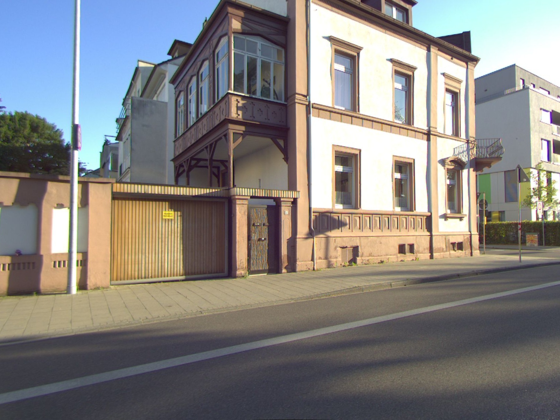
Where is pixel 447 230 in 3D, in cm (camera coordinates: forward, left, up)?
(1560, -773, -90)

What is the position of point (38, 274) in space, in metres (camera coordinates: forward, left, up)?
(7.79, 5.32, -1.38)

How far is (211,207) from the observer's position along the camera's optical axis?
33.9ft

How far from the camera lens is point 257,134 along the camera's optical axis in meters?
11.3

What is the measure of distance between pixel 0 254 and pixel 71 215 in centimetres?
155

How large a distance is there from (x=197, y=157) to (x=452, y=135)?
1186cm

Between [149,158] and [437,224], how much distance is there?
15.7 meters

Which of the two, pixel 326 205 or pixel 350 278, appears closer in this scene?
pixel 350 278

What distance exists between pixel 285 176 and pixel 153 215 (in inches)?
179

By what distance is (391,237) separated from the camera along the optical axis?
44.5 ft

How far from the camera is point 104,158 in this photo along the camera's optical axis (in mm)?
33964

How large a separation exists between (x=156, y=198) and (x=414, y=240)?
33.9ft

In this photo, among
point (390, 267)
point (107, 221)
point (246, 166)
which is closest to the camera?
point (107, 221)

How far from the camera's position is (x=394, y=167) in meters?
14.9

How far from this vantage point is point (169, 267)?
31.7ft

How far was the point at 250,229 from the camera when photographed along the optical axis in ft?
34.9

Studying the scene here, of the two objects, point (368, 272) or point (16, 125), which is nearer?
point (368, 272)

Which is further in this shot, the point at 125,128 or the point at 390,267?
the point at 125,128

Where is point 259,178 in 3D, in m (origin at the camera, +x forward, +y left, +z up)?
(13.61, 0.80, 1.19)

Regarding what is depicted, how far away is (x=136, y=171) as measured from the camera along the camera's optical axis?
19.7 meters

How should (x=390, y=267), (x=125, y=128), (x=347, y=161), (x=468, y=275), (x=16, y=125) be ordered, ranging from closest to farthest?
(x=468, y=275)
(x=390, y=267)
(x=347, y=161)
(x=125, y=128)
(x=16, y=125)

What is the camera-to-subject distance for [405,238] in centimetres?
1403

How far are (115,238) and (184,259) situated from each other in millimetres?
1855
